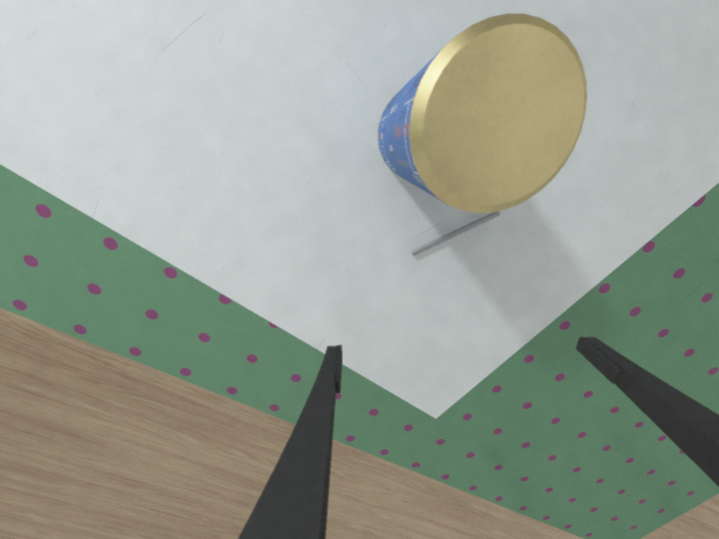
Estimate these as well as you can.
### How much more distant from the viewpoint is the spot at pixel (361, 297) than the can @ (488, 115)?
roughly 16.6 cm

### More than 60 cm between the camera and the spot at pixel (110, 219)?
nope

### distance from camera to the spot at pixel (358, 216)?
roughly 23.8 cm

### the spot at pixel (605, 284) further than 70 cm from cam
nope

### Estimate depth: the spot at pixel (585, 330).
roughly 29.7 cm

### please estimate depth for the spot at pixel (13, 466)
roughly 149.8 cm

### What's the distance from my viewpoint to the spot at pixel (9, 350)?
roughly 122.2 cm

